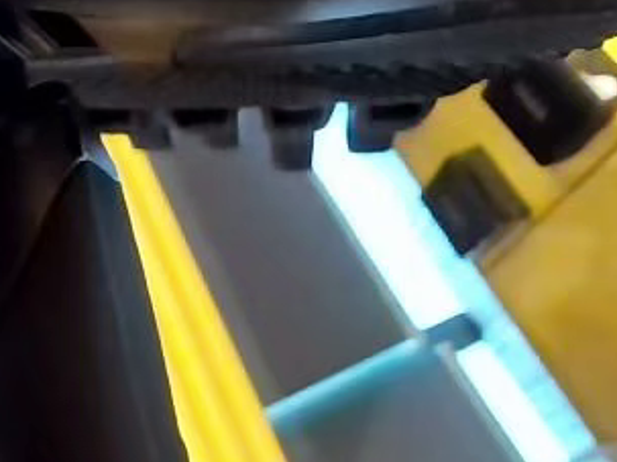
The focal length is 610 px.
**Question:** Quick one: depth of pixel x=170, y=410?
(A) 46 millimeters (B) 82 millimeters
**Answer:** B

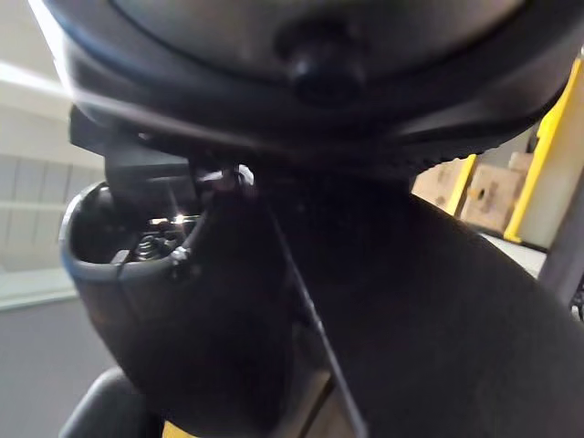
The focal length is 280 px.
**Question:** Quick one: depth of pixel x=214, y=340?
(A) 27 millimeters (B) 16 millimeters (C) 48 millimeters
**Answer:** C

